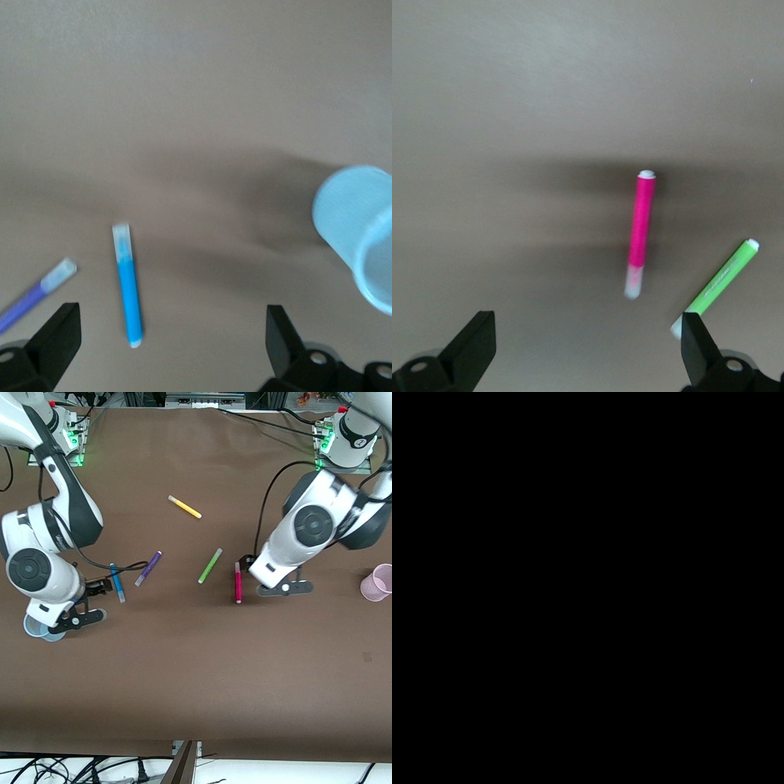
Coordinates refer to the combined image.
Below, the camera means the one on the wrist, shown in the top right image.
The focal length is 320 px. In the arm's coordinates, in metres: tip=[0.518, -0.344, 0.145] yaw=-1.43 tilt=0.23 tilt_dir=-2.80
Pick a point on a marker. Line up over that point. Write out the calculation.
Marker: pixel (641, 229)
Where the gripper would land: (591, 214)
Offset right in the image ≈ 0.048 m
Offset up in the image ≈ -0.013 m
Image right, in the arm's axes = (cos(yaw), sin(yaw)) = (cos(-1.43), sin(-1.43)) = (0.140, -0.990)
Image up, in the arm's axes = (-sin(yaw), cos(yaw)) = (0.990, 0.140)
Move = offset right * image right + offset up * image up = 0.048 * (0.140, -0.990) + (-0.013) * (0.990, 0.140) = (-0.006, -0.049) m
Target = tip + move = (0.518, -0.344) + (-0.006, -0.049) = (0.512, -0.393) m
Distance to move = sqrt((-0.006)^2 + (-0.049)^2) = 0.049 m
Lined up before moving (within 0.02 m)? 0.049 >= 0.02, so no
